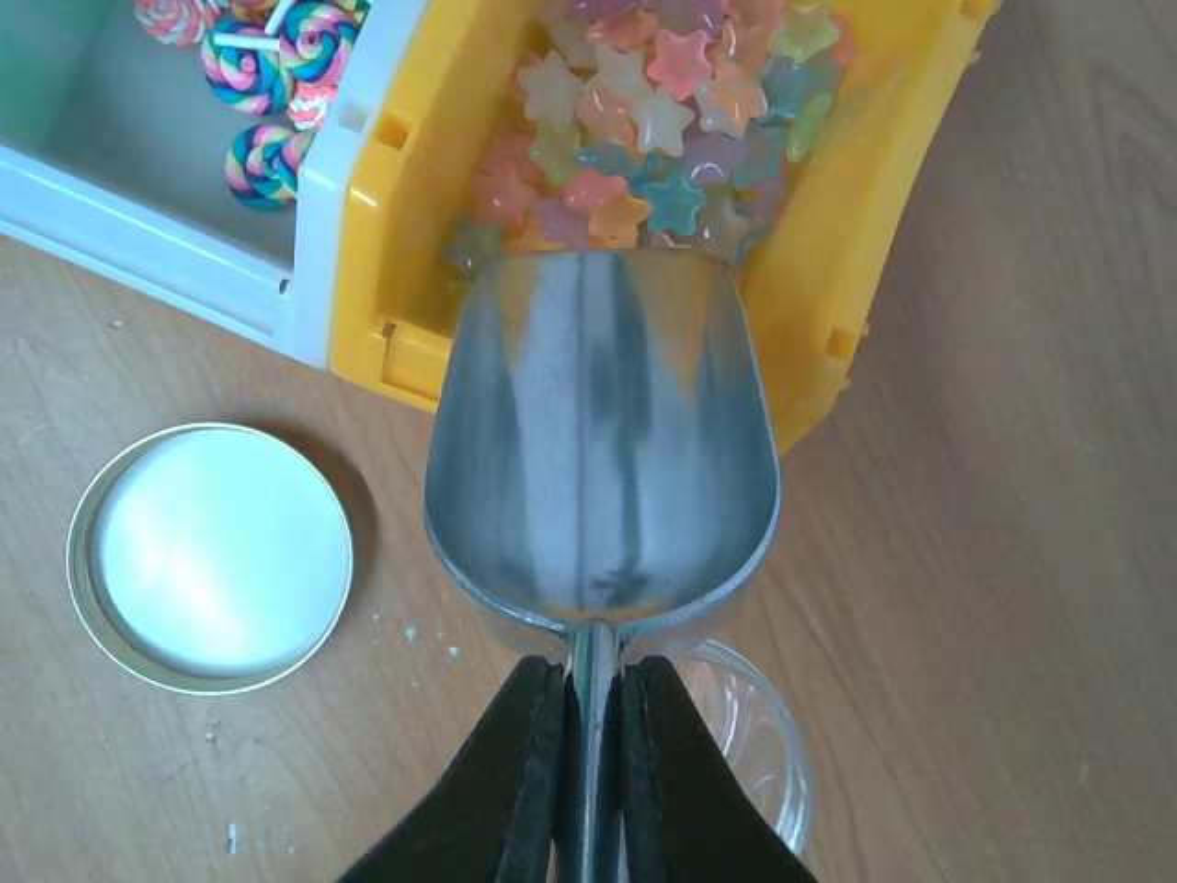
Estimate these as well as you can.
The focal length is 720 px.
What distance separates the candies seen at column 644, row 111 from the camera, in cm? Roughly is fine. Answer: Approx. 23 centimeters.
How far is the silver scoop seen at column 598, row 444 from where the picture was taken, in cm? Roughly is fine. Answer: Approx. 12 centimeters.
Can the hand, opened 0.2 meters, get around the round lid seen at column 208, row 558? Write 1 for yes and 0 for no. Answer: 1
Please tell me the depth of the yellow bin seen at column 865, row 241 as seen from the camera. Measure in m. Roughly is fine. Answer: Approx. 0.17 meters.
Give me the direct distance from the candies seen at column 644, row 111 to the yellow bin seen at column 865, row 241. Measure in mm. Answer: Approx. 92 millimeters.
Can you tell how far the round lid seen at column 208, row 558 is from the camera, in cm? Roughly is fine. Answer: Approx. 23 centimeters.
